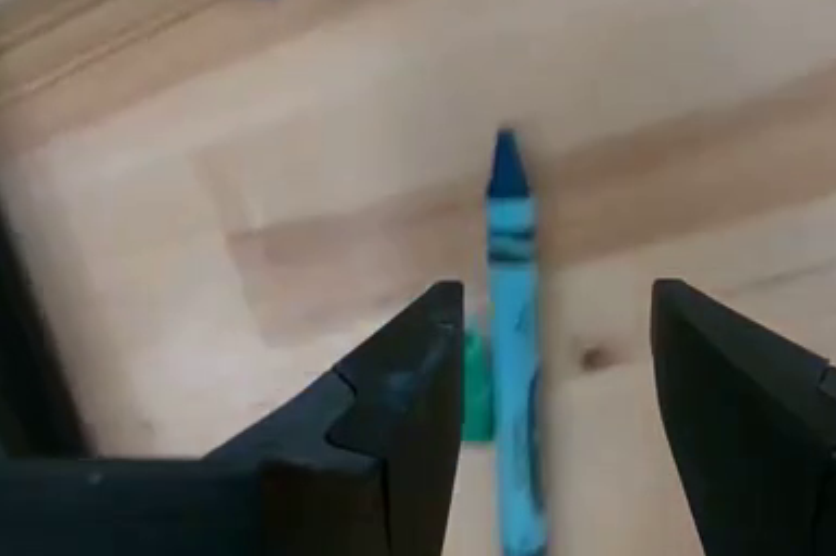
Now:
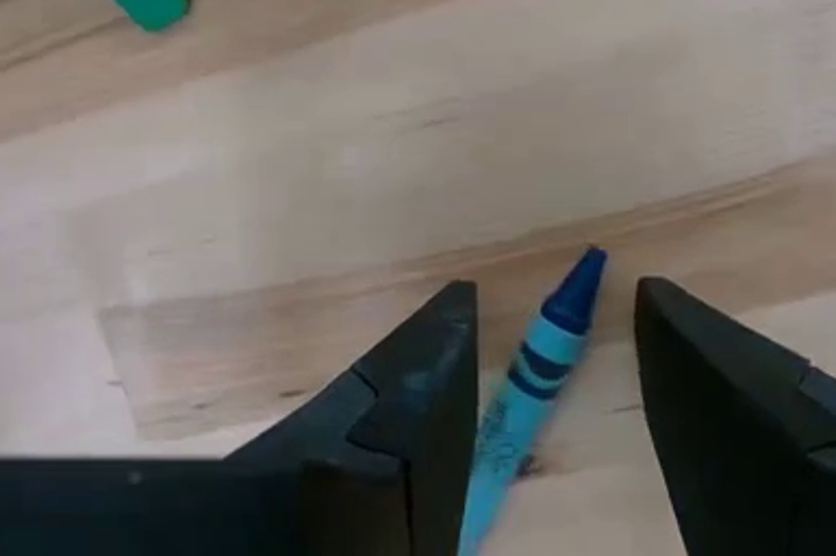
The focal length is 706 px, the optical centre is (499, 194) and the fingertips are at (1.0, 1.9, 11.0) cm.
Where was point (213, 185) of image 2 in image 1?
[318, 121]
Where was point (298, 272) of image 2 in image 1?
[388, 191]
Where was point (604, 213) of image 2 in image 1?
[658, 122]
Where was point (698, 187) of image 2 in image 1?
[739, 95]
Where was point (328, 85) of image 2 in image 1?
[410, 30]
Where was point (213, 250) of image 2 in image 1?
[317, 177]
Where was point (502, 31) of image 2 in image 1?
out of view
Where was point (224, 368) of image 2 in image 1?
[332, 278]
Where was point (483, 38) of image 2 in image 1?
out of view
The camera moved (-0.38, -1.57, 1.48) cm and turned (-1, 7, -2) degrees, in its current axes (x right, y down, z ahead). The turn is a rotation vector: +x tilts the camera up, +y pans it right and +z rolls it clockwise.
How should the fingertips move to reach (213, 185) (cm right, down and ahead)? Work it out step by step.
Match in image 1: (318, 121)
Lens distortion: small
Corrected for the turn = (318, 121) rotated by (1, -7, 2) degrees = (225, 97)
Disparity in y = 97 - 185 = -88 px
Pixels from centre = 97 - 194 = -97 px
Depth = (focal length * move down - pixels from centre * move ahead) / disparity = (706 * (-1.57) - (-97) * 1.48) / (-88) = (-1108.42 - (-143.56)) / (-88) = -964.86 / (-88) = 11.0 cm
Right of the camera = (x - centre x) * depth / focal length = (213 - 499) * 11.0 / 706 = -4.5 cm
Down from the camera = (y - centre y) * depth / focal length = (185 - 194) * 11.0 / 706 = -0.1 cm
From the fingertips = (right, down, depth) - fingertips = (-4.5, -0.1, 11.0) - (1.0, 1.9, 11.0) = (-5.5, -2.0, 0.0) cm
Would the fingertips close on that exact spot? no
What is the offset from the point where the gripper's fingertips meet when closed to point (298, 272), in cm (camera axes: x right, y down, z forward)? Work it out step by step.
Match in image 1: (388, 191)
Lens distortion: small
Corrected for the turn = (388, 191) rotated by (1, -7, 2) degrees = (298, 173)
Disparity in y = 173 - 272 = -99 px
Pixels from centre = 173 - 194 = -21 px
Depth = (focal length * move down - pixels from centre * move ahead) / disparity = (706 * (-1.57) - (-21) * 1.48) / (-99) = (-1108.42 - (-31.08)) / (-99) = -1077.34 / (-99) = 10.9 cm
Right of the camera = (x - centre x) * depth / focal length = (298 - 499) * 10.9 / 706 = -3.1 cm
Down from the camera = (y - centre y) * depth / focal length = (272 - 194) * 10.9 / 706 = 1.2 cm
From the fingertips = (right, down, depth) - fingertips = (-3.1, 1.2, 10.9) - (1.0, 1.9, 11.0) = (-4.1, -0.7, -0.1) cm
Would the fingertips close on that exact spot? maybe
